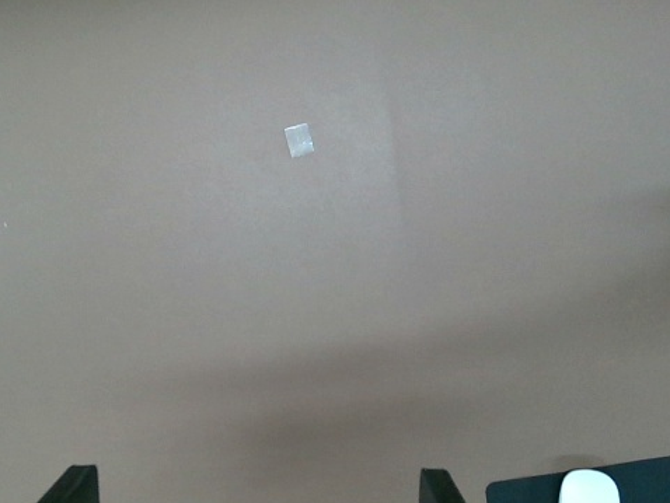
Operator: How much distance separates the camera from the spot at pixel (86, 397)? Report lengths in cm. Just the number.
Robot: 55.6
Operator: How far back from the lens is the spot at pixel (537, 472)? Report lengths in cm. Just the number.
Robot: 56.0
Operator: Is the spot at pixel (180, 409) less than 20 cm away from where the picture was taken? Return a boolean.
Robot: false
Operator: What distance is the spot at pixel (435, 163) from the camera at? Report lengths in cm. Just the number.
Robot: 55.1
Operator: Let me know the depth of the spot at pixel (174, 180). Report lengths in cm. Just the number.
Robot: 55.0
